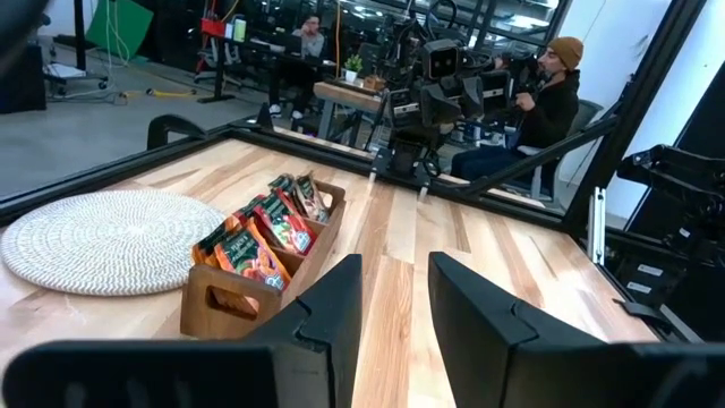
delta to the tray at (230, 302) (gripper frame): Left 112mm, down 106mm, forward 139mm.
